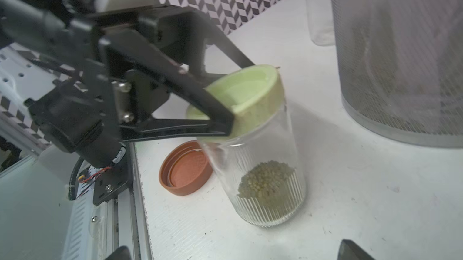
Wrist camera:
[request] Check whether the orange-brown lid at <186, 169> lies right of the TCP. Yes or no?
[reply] No.
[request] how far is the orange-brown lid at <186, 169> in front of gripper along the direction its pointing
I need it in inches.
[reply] 6.9 in.
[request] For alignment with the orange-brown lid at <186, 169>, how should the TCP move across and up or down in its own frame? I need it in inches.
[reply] Left by 1.6 in, then down by 3.2 in.
